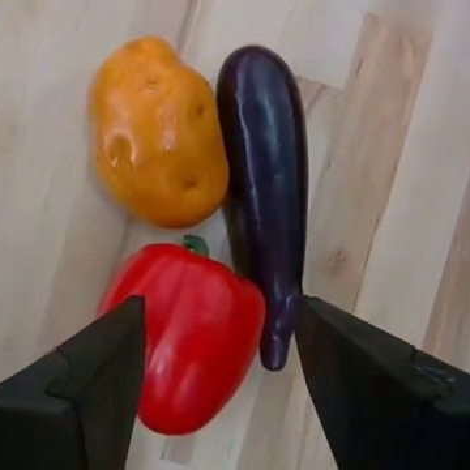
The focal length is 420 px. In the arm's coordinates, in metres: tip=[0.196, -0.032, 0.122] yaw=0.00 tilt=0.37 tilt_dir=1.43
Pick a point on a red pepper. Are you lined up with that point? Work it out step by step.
Red pepper: pixel (187, 332)
Spot straight below the gripper: (201, 289)
Gap right in the picture ≈ -0.006 m
Gap up in the picture ≈ -0.017 m
Picture right, in the arm's axes = (cos(yaw), sin(yaw)) = (cos(0.00), sin(0.00)) = (1.000, 0.000)
Picture up, in the arm's axes = (-sin(yaw), cos(yaw)) = (0.000, 1.000)
Move = gap right * picture right + gap up * picture up = -0.006 * (1.000, 0.000) + (-0.017) * (0.000, 1.000) = (-0.006, -0.017) m
New position = tip + move = (0.196, -0.032) + (-0.006, -0.017) = (0.190, -0.049) m
Length of the move = sqrt((-0.006)^2 + (-0.017)^2) = 0.018 m
Lined up (within 0.02 m)? 0.018 < 0.02, so yes
